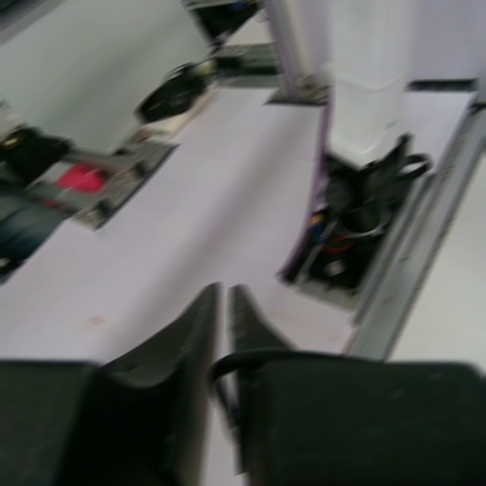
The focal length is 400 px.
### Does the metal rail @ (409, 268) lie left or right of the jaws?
Right.

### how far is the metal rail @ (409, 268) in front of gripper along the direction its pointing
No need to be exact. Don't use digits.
Nineteen centimetres.

